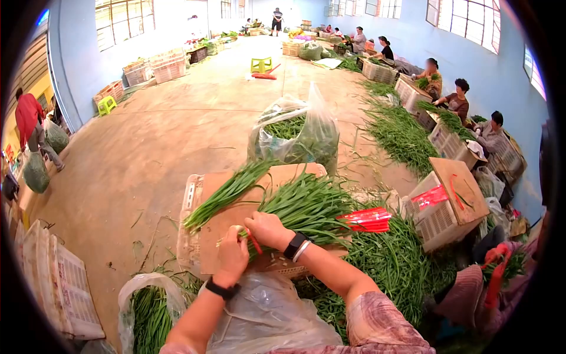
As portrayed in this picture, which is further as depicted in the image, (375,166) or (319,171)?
(375,166)

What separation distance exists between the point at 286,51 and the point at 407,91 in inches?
104.15

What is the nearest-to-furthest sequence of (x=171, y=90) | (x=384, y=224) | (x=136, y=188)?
(x=384, y=224) < (x=136, y=188) < (x=171, y=90)

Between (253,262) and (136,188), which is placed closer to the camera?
(253,262)

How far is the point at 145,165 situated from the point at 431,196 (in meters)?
1.852

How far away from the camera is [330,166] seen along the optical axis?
901 millimetres

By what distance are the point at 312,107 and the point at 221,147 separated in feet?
2.678

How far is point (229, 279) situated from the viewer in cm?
31.6

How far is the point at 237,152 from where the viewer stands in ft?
4.321

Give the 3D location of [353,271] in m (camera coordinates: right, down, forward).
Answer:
(0.148, 0.207, 0.293)

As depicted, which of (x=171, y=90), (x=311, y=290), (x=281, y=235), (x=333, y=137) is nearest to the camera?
(x=281, y=235)

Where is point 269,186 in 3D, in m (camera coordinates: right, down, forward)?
(-0.032, 0.068, 0.622)

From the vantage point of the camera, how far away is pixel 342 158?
1313 mm

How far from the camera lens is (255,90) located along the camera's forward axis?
2.034m

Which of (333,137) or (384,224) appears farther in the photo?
(333,137)

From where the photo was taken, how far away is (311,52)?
299.9cm

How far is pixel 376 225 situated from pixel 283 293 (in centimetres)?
37.9

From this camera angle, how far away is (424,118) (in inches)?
72.79

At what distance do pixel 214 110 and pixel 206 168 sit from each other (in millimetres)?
802

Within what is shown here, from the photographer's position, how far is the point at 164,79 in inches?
88.77

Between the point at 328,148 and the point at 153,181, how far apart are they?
1.149m

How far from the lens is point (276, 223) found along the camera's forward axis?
0.400 metres

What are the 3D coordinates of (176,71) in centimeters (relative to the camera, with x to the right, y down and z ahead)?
(-169.1, -157.5, 233.7)
